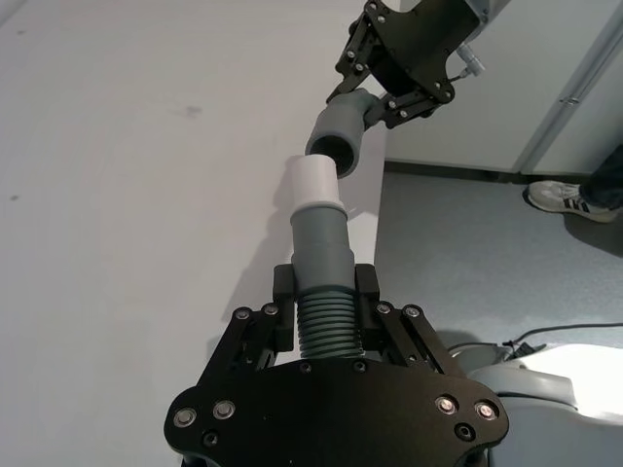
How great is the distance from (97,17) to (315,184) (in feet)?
1.67

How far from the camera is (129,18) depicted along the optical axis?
1.695 ft

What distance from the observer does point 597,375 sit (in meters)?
0.70

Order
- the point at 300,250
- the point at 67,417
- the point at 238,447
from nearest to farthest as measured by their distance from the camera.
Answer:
the point at 238,447 → the point at 300,250 → the point at 67,417

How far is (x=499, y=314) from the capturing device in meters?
1.04

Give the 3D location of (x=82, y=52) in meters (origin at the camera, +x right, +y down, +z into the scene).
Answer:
(-0.274, -0.219, 0.454)

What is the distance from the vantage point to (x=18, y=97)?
39.0 cm

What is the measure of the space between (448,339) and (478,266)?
26.9cm

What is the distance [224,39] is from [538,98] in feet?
3.00

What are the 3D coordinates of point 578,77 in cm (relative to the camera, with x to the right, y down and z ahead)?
(69.2, -40.7, 98.0)

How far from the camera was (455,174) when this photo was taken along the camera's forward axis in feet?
4.45

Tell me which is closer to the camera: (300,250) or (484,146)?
(300,250)

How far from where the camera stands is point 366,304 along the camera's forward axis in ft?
0.53

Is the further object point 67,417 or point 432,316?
point 432,316

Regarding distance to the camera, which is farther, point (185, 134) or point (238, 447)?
point (185, 134)

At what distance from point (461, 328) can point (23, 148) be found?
989 mm

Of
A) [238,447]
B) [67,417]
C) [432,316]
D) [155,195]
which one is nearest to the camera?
[238,447]

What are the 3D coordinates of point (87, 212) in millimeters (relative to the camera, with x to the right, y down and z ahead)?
(-186, -18, 317)

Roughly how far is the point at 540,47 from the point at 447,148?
0.36 metres

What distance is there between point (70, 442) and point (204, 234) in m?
0.17

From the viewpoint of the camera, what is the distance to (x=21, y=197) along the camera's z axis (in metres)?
0.32

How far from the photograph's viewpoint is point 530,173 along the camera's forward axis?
127.6cm

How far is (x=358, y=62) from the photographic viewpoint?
0.861 feet
